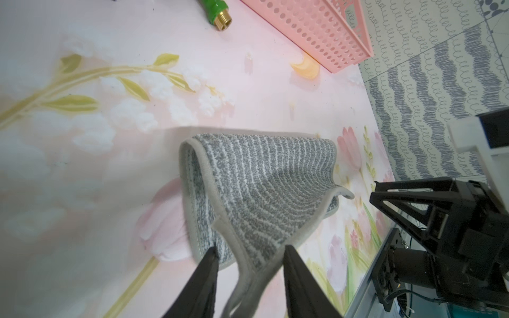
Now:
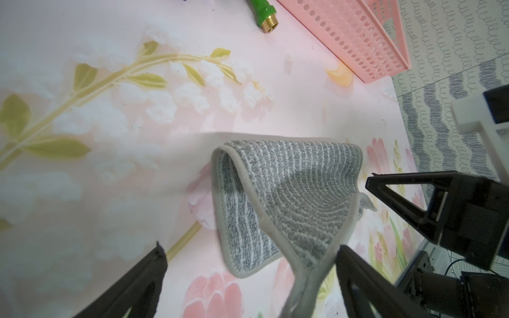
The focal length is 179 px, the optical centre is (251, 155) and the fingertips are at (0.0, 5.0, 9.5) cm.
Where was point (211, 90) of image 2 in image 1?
[158, 104]
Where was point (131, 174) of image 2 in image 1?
[60, 221]
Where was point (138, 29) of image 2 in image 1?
[52, 41]
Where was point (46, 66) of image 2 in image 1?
out of view
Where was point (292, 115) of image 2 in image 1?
[257, 118]
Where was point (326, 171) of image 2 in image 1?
[303, 165]
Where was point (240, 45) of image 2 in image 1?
[190, 48]
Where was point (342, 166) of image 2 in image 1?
[318, 160]
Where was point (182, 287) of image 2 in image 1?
out of view
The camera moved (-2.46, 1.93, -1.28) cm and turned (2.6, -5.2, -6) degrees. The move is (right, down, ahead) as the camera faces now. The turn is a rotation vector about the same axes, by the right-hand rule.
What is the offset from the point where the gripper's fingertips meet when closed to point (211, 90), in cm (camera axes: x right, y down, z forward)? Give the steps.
Match in image 1: (158, 104)
Lens distortion: small
Corrected for the turn = (158, 104) rotated by (-2.6, 5.2, 6) degrees = (184, 106)
Disparity in x = 184 − 211 = -27 px
Pixels from centre = 184 − 251 = -67 px
Depth = (focal length × move right − pixels from centre × move ahead) ÷ disparity = (179 × (-2.46) − (-67) × (-1.28)) ÷ (-27) = (-440.34 − 85.76) ÷ (-27) = -526.1 ÷ (-27) = 19.5 cm
Right of the camera ≈ -4.4 cm
Down from the camera ≈ -6.6 cm
Offset = (right, down, depth) − fingertips = (-4.4, -6.6, 19.5) − (0.0, 5.0, 9.5) = (-4.4, -11.6, 10.0) cm
Is that point where the fingertips would close? no
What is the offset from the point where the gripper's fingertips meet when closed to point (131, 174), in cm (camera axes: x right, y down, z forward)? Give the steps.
Match in image 1: (60, 221)
Lens distortion: small
Corrected for the turn = (60, 221) rotated by (-2.6, 5.2, 6) degrees = (84, 206)
Disparity in x = 84 − 131 = -47 px
Pixels from centre = 84 − 251 = -167 px
Depth = (focal length × move right − pixels from centre × move ahead) ÷ disparity = (179 × (-2.46) − (-167) × (-1.28)) ÷ (-47) = (-440.34 − 213.76) ÷ (-47) = -654.1 ÷ (-47) = 13.9 cm
Right of the camera = (x − centre x) × depth ÷ focal length = (131 − 251) × 13.9 ÷ 179 = -9.3 cm
Down from the camera = (y − centre y) × depth ÷ focal length = (174 − 155) × 13.9 ÷ 179 = 1.5 cm
Offset = (right, down, depth) − fingertips = (-9.3, 1.5, 13.9) − (0.0, 5.0, 9.5) = (-9.3, -3.5, 4.4) cm
Is that point where the fingertips would close? no
